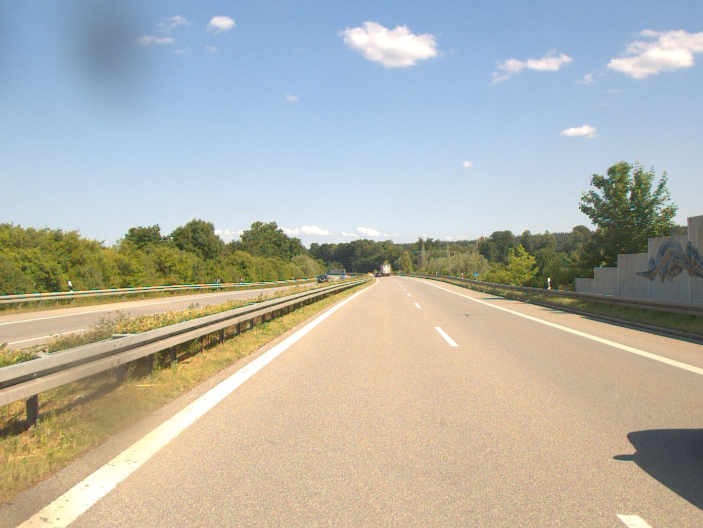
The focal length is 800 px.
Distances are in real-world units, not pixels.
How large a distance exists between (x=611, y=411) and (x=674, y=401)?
1279 millimetres

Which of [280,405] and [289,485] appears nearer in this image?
[289,485]

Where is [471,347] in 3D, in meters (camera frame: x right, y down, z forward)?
(2.47, 1.65, 16.33)

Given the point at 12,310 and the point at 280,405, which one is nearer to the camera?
the point at 280,405

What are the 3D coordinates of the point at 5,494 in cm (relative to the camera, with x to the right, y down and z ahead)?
(-236, 150, 561)

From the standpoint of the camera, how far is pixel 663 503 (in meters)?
5.30

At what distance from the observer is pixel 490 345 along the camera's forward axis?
665 inches

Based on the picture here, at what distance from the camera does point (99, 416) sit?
27.5 ft

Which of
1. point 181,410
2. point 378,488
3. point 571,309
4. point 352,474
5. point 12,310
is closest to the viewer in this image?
point 378,488

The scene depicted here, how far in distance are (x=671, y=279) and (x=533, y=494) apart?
24.2 metres

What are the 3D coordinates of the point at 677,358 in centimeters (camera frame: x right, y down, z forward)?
(595, 165, 1427)

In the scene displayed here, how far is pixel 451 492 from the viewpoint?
18.2 ft

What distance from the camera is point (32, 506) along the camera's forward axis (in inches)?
210

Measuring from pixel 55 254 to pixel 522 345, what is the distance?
126 feet

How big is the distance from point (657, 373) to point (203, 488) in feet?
28.8

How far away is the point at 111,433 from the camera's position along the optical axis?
7.62 m

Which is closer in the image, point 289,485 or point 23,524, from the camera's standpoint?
point 23,524

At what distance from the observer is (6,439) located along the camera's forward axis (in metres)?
7.49

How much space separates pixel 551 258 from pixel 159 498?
51.4m

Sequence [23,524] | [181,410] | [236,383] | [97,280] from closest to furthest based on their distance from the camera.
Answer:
[23,524], [181,410], [236,383], [97,280]

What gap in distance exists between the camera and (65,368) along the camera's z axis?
782 cm

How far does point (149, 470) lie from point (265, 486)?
1.06 metres

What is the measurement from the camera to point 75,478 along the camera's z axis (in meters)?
6.05
